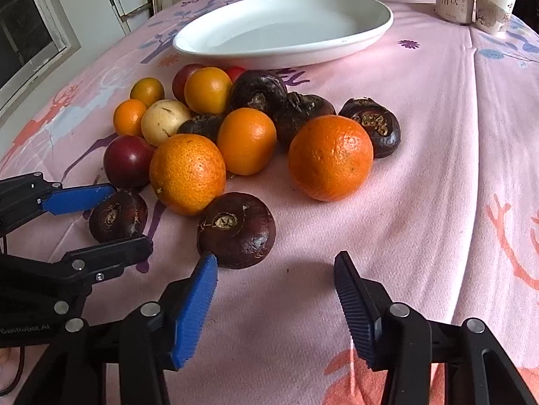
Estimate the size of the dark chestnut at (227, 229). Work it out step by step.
Actual size ≈ 4.0 cm
Edge pixels: (198, 225), (275, 236)
Size in pixels = √((275 - 198)² + (236 - 225)²) = 78 px
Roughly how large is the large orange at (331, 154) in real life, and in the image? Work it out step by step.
Actual size ≈ 4.4 cm
Edge pixels: (304, 191), (357, 122)
Size in pixels = √((357 - 304)² + (191 - 122)²) = 87 px
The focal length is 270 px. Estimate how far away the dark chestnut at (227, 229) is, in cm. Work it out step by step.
Depth = focal length × actual size / size in pixels = 270 × 4.0 / 78 = 13.8 cm
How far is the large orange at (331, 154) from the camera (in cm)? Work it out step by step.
Depth = focal length × actual size / size in pixels = 270 × 4.4 / 87 = 13.7 cm
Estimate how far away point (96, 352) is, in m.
0.055
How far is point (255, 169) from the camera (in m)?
0.163
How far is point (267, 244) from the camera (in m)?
0.128
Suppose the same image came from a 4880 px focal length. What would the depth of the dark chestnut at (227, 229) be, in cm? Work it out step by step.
Depth = focal length × actual size / size in pixels = 4880 × 4.0 / 78 = 250.3 cm
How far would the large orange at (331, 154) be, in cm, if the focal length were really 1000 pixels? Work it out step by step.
Depth = focal length × actual size / size in pixels = 1000 × 4.4 / 87 = 50.6 cm
